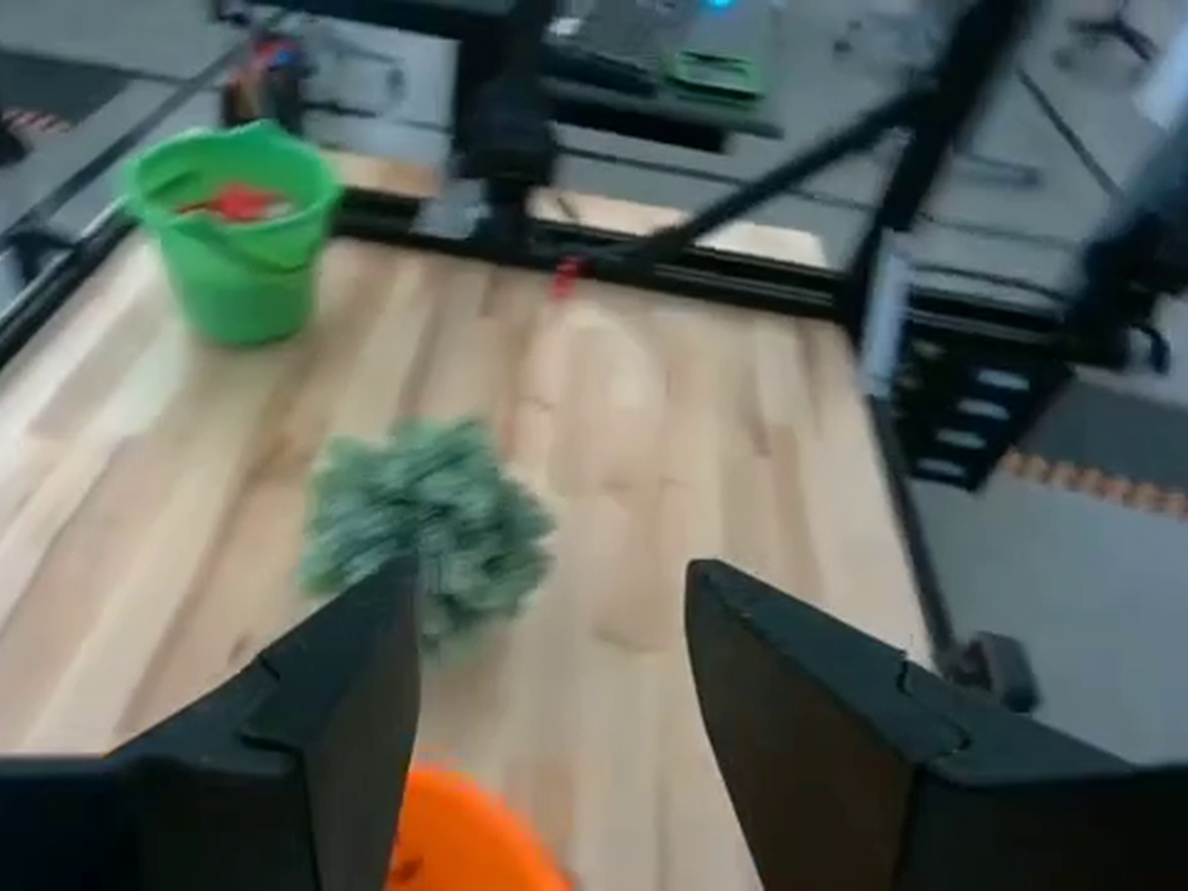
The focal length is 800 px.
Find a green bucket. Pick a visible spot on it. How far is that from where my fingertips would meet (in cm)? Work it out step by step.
Where the fingertips would meet: pixel (559, 593), depth ~ 11.0 cm
Green bucket: pixel (236, 228), depth ~ 57.4 cm
Forward = object depth - fingertip depth = 57.4 - 11.0 = 46.4 cm
Right of the fingertips ~ -18.8 cm
Down from the fingertips ~ -18.0 cm
Distance = sqrt(forward**2 + right**2 + down**2) = sqrt(46.4**2 + (-18.8)**2 + (-18.0)**2) = 53.2 cm
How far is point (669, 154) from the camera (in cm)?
103.3
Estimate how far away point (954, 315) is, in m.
0.814
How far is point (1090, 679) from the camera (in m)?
1.610
